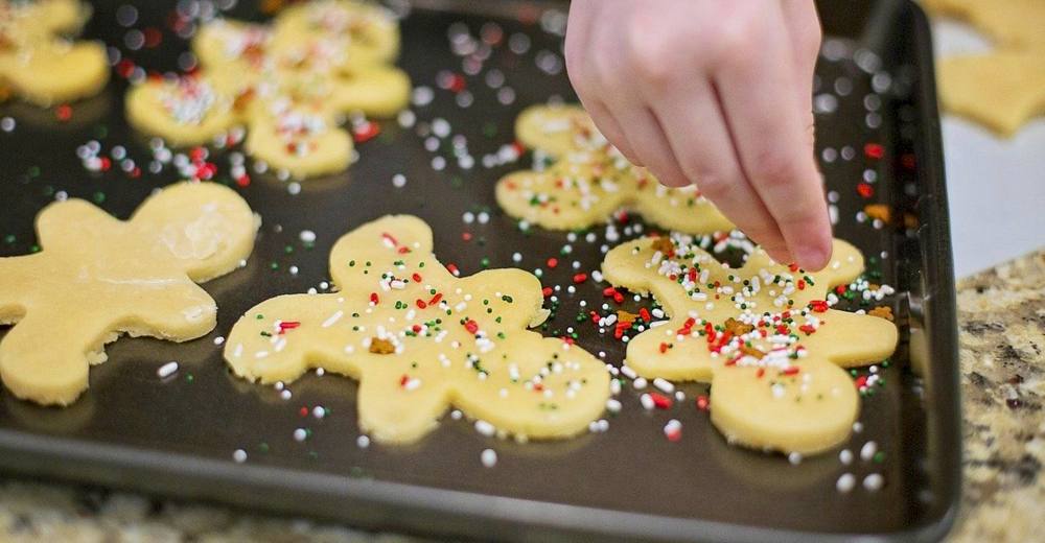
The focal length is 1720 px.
camera range to the sugar cookie dough cutout located at (422, 340): 41 cm
distance from camera to the point at (210, 152): 49 cm
the point at (327, 356) z-depth: 40 cm
the point at (194, 141) distance from viewpoint: 49 cm
the point at (226, 412) distance from lens: 39 cm
